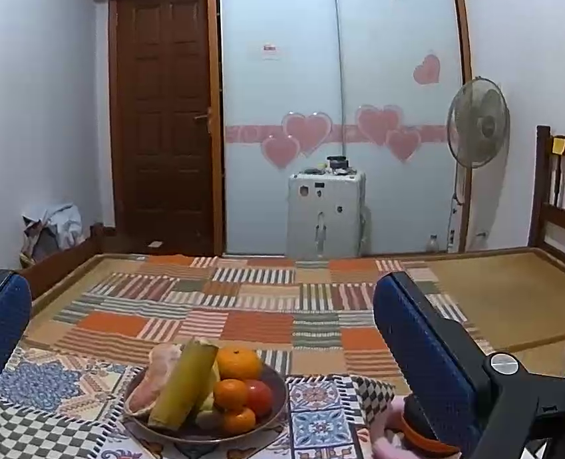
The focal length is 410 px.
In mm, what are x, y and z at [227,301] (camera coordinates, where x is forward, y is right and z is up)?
(1234, -161, -220)

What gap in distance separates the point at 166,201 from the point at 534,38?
8.573 feet

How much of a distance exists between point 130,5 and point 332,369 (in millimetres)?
2920

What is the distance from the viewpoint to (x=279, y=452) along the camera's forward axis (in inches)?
15.98

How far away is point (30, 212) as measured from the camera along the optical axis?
1978mm

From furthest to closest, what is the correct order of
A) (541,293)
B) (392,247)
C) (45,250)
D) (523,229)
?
1. (392,247)
2. (45,250)
3. (523,229)
4. (541,293)

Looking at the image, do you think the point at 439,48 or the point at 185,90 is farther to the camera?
the point at 185,90

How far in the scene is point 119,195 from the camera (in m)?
2.983

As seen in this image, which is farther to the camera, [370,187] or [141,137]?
[141,137]

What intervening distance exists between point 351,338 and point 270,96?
1620 mm

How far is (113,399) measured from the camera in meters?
0.474

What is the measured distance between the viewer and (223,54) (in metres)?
2.189

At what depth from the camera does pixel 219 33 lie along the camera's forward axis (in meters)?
2.141

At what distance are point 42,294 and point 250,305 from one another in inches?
25.76

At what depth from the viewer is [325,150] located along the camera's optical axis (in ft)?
7.588

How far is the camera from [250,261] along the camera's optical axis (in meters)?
1.593

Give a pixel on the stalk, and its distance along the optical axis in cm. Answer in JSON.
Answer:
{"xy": [182, 383], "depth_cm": 40.8}

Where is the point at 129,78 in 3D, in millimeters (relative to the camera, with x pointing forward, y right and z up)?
(2762, -1122, 1119)
